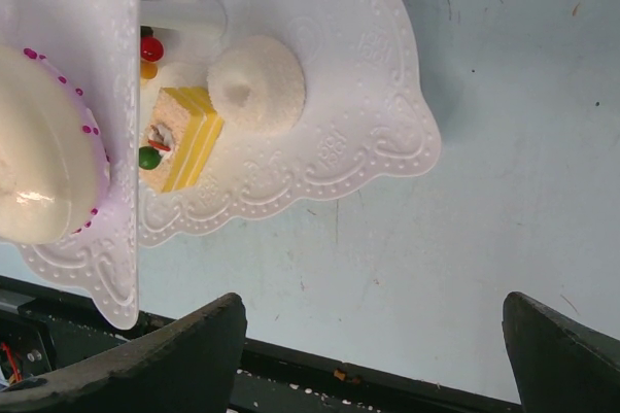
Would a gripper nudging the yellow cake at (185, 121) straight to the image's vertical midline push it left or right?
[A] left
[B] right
[B] right
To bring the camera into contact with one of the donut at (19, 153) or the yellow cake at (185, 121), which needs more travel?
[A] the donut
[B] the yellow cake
[B] the yellow cake
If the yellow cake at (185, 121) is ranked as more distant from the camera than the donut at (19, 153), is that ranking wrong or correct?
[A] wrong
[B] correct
[B] correct
